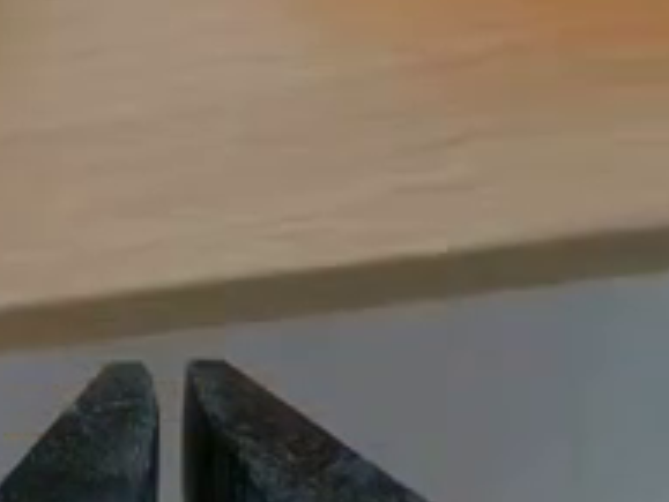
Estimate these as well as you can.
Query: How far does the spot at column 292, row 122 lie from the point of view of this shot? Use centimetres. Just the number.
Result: 14.0
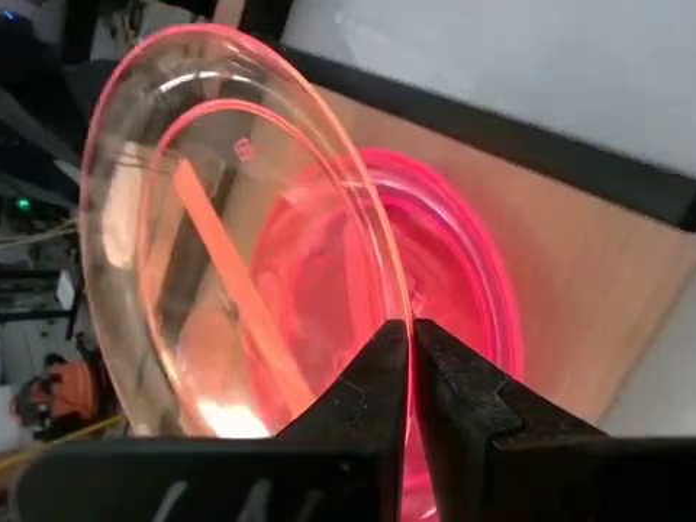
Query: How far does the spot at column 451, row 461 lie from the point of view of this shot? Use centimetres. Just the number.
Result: 7.5
